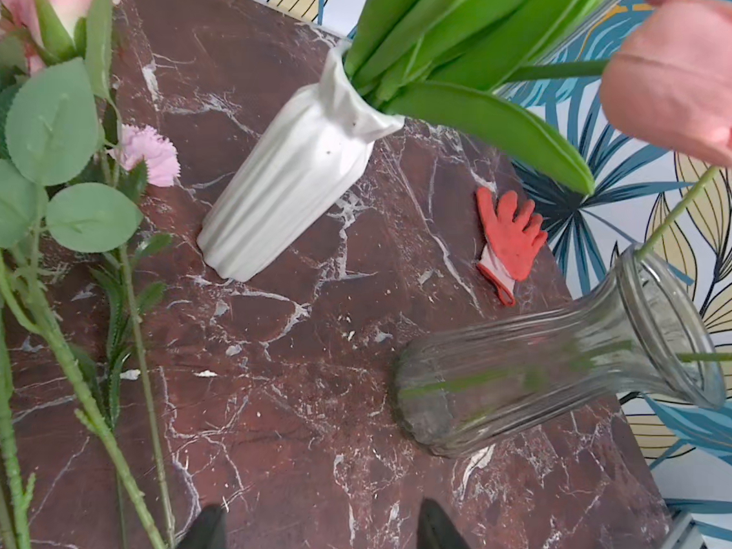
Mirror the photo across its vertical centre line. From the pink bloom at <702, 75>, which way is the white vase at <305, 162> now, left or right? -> Right.
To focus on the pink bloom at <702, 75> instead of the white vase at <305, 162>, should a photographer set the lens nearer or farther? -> Nearer.
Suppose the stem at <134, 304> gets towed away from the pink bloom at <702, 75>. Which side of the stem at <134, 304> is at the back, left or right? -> Right.
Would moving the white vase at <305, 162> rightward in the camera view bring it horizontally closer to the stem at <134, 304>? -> No.
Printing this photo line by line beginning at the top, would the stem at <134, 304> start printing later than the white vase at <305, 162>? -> Yes.
